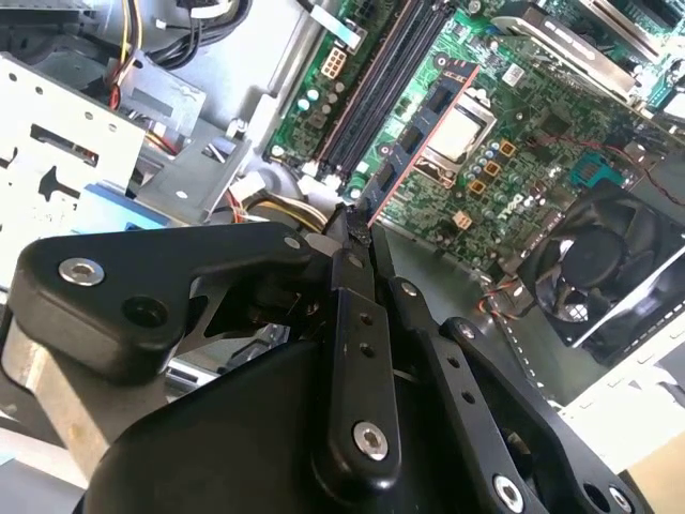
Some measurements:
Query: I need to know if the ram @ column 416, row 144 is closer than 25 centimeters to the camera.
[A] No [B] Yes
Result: B
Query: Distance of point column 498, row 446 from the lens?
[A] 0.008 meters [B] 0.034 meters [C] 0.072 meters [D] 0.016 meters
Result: C
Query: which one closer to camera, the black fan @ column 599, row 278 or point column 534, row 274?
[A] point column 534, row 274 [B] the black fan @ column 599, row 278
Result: B
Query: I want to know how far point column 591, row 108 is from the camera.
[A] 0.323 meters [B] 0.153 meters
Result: A
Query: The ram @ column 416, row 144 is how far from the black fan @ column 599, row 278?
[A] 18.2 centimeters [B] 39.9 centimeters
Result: A
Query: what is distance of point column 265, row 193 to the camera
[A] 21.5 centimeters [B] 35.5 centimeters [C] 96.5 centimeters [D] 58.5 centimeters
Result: B
